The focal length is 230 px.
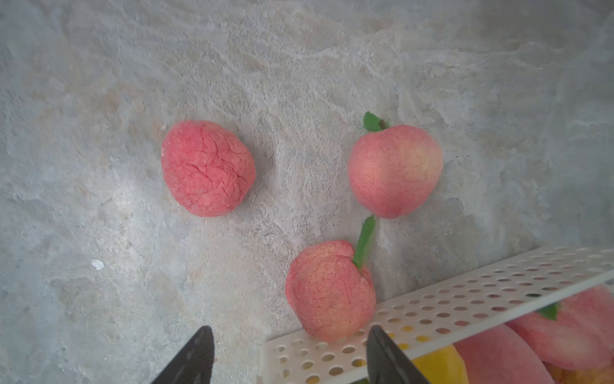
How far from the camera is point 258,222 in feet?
0.673

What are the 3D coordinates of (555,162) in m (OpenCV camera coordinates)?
(0.281, -0.030, 0.292)

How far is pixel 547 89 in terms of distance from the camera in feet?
0.990

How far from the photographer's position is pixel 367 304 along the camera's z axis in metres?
0.158

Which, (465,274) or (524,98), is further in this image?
(524,98)

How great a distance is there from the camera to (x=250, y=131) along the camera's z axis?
0.701ft

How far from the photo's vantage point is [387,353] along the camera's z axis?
78 mm

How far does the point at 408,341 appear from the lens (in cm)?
14.0

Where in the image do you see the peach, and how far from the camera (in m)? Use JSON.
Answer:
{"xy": [329, 293], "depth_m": 0.152}

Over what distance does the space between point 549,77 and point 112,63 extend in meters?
0.463

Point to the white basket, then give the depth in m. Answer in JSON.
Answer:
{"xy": [470, 297], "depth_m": 0.182}

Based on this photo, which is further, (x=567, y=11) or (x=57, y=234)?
(x=567, y=11)

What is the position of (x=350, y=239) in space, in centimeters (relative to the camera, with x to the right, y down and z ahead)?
(4.0, 4.3, 22.5)

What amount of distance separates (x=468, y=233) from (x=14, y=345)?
0.398 m

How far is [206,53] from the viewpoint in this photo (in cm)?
21.1

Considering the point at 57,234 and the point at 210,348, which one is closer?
the point at 210,348

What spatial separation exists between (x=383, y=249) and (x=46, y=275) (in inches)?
11.00

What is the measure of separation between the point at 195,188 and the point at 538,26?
42.1 centimetres

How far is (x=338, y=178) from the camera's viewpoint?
22.9cm
